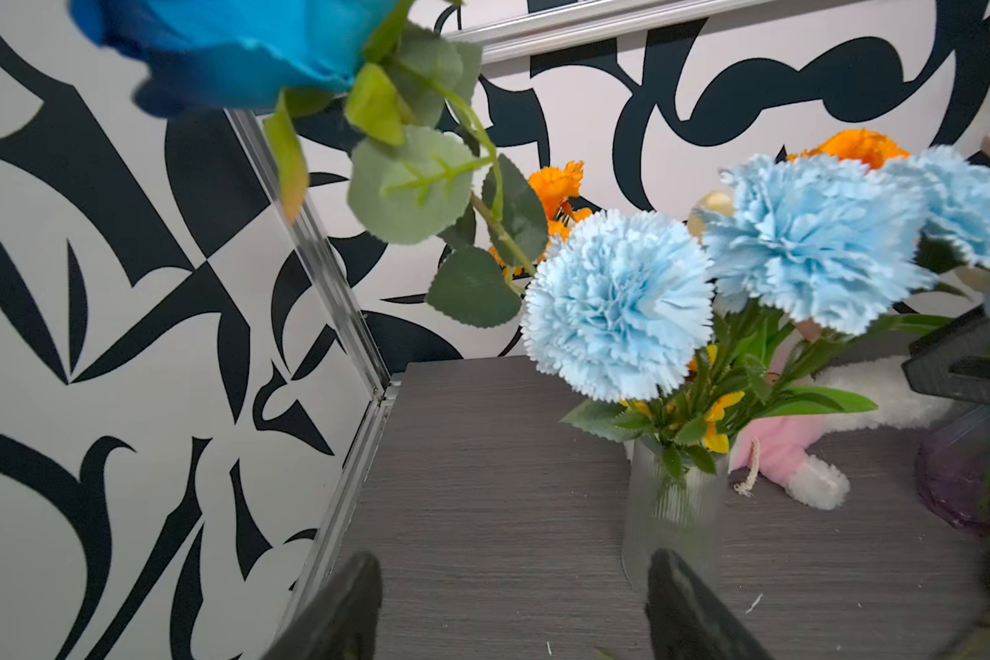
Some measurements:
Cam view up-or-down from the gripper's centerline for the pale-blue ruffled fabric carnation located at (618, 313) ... up
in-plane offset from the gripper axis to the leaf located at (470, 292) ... left 0.5 inches, up 1.4 inches
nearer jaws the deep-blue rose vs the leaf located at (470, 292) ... leaf
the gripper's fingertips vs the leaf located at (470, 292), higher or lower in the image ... lower
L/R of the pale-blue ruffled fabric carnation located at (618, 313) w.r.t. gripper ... right
